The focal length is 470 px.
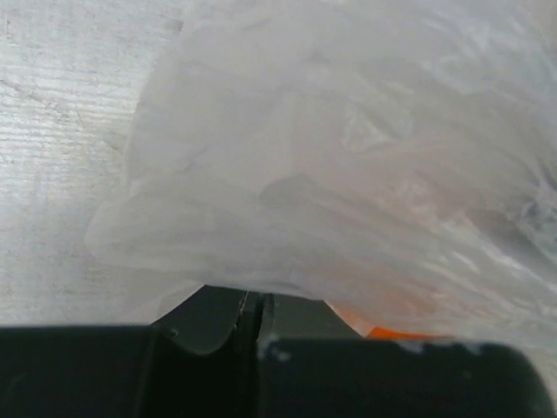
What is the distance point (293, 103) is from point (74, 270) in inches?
5.12

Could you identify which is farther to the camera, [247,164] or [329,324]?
[247,164]

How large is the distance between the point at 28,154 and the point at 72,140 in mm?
18

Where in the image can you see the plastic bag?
[380, 141]

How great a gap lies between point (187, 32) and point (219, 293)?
0.160m

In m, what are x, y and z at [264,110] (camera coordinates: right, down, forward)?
(-0.007, -0.050, 0.233)

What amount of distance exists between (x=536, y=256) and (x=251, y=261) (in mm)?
181

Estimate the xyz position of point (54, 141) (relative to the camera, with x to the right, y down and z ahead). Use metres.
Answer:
(-0.094, -0.028, 0.194)

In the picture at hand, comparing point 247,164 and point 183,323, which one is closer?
point 183,323

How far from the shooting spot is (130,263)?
209 millimetres

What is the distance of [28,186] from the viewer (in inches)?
7.51

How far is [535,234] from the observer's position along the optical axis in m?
0.236

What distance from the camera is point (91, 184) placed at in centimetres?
20.1

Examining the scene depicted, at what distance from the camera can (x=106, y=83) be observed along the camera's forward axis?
202 millimetres

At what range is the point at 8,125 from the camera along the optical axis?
0.187 metres

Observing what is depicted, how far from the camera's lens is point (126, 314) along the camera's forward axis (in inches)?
8.22

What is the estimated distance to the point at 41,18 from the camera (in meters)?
0.190
